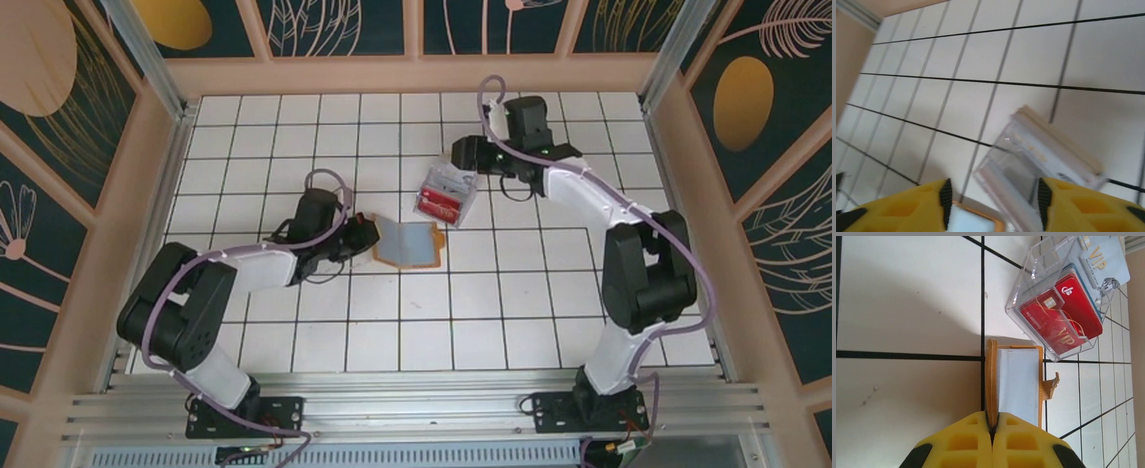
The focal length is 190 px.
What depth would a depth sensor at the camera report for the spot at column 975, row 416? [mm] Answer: 84 millimeters
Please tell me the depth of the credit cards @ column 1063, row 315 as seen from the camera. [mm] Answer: 187 millimeters
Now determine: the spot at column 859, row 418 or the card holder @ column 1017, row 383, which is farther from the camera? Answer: the card holder @ column 1017, row 383
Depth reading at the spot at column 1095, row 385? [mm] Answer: 347 millimeters
